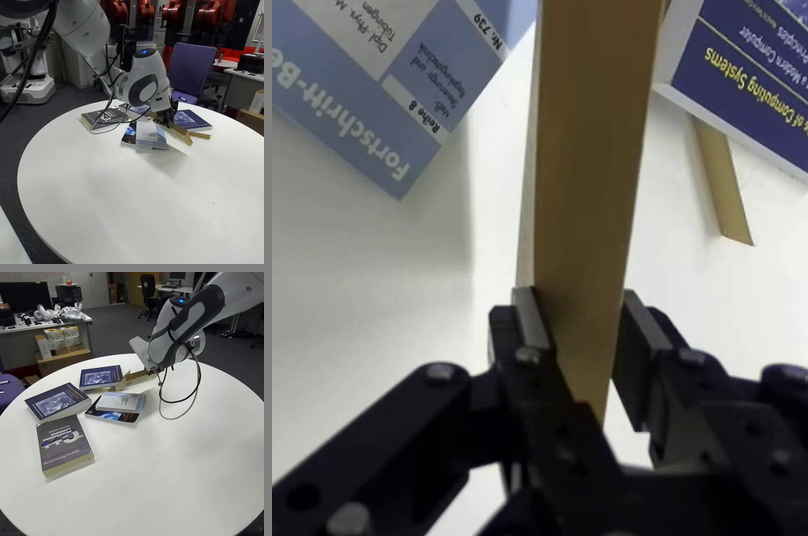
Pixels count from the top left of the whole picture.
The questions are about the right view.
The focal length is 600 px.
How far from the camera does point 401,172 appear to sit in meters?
0.248

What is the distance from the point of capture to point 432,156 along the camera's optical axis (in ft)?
0.835

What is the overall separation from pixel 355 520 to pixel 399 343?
0.218m

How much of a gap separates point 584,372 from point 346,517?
3.52 inches

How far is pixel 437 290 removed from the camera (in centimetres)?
29.8

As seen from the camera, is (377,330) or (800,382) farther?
(377,330)

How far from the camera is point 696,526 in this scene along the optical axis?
86 mm

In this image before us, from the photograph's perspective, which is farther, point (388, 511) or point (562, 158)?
point (562, 158)

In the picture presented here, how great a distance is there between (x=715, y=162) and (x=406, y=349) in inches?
8.61

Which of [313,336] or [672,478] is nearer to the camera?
[672,478]

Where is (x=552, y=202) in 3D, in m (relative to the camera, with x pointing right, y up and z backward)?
(0.002, 0.015, -0.140)

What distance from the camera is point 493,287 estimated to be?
0.320 meters

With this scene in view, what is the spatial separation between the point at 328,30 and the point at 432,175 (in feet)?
0.284

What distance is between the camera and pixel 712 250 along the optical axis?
0.431m

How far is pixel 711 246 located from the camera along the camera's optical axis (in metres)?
0.427

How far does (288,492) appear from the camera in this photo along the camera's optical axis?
0.279 ft

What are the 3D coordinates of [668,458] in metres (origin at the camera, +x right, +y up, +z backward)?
(0.026, -0.039, -0.129)
